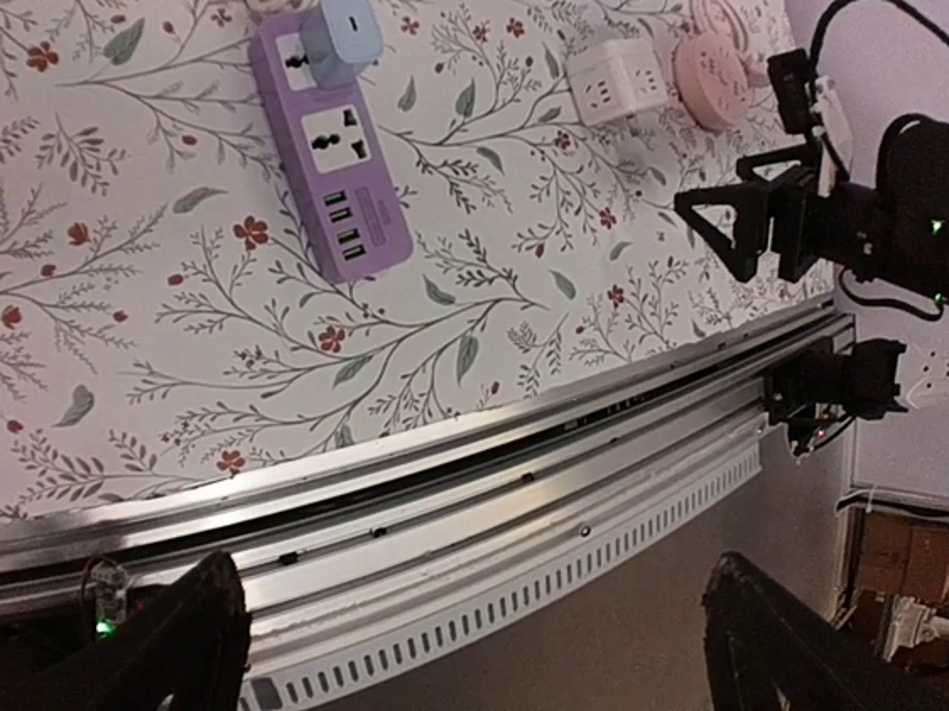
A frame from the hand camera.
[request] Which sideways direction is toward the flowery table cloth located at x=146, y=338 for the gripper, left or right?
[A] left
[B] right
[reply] [A]
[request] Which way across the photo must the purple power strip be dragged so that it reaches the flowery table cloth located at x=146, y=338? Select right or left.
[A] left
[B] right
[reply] [A]
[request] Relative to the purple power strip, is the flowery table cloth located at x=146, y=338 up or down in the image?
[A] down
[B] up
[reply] [A]
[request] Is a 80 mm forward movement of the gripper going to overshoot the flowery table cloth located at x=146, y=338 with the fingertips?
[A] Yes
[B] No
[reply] [B]
